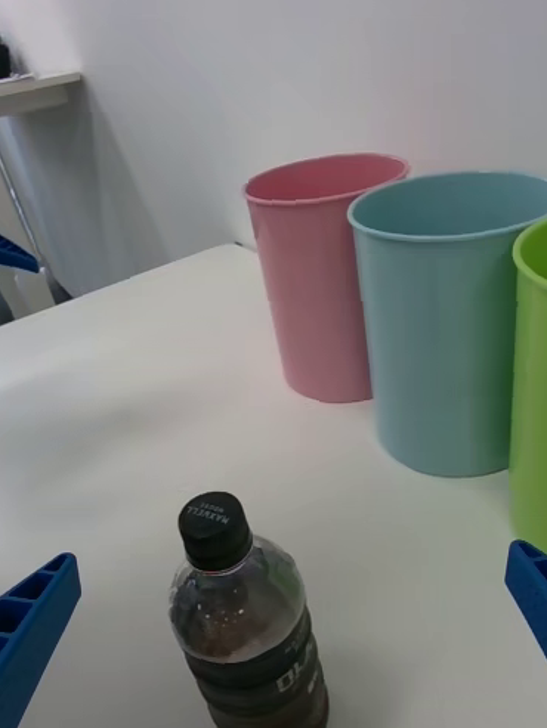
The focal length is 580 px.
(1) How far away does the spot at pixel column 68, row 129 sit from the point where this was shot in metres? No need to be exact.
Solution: roughly 1.85 metres
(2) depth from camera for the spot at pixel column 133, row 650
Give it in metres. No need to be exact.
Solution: roughly 0.41 metres
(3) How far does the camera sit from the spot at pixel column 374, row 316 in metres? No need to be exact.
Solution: roughly 0.46 metres
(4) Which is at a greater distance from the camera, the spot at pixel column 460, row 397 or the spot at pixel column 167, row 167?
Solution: the spot at pixel column 167, row 167
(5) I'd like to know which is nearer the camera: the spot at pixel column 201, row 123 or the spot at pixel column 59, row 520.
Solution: the spot at pixel column 59, row 520
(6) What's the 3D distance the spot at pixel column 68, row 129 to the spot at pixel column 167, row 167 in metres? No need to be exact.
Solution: roughly 0.74 metres
